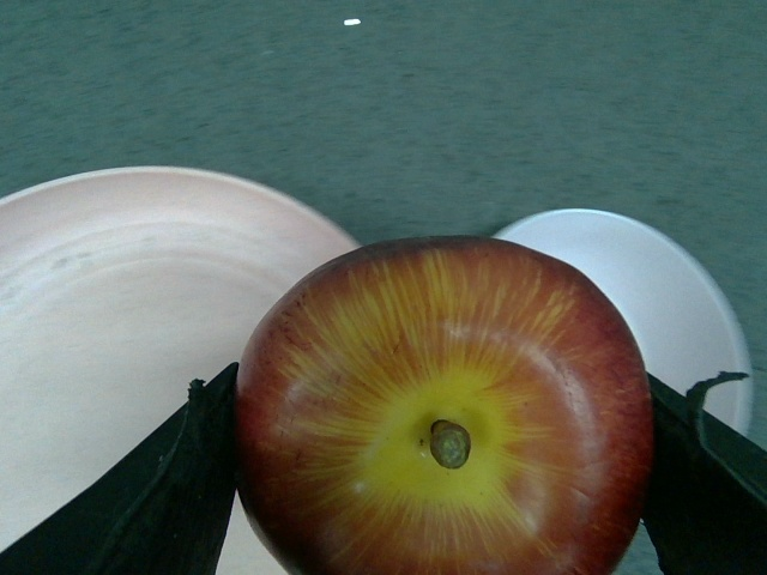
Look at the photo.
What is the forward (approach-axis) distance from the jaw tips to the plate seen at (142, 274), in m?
approximately 0.097m

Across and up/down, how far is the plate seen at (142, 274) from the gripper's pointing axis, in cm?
left by 11.1cm, down by 2.5cm

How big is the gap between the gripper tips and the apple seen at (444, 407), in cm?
approximately 3.0cm

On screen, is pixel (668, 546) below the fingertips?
yes

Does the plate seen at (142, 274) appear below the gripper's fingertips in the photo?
no

